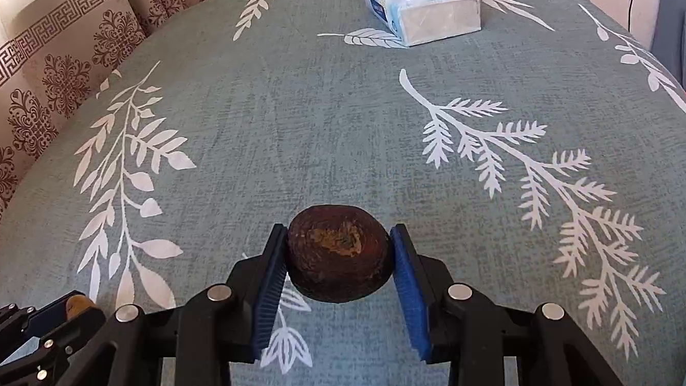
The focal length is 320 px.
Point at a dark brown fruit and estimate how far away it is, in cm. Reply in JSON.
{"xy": [341, 259], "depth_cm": 10.2}
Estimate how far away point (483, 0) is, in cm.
34.1
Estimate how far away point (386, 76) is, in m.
0.27
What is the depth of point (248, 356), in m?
0.06
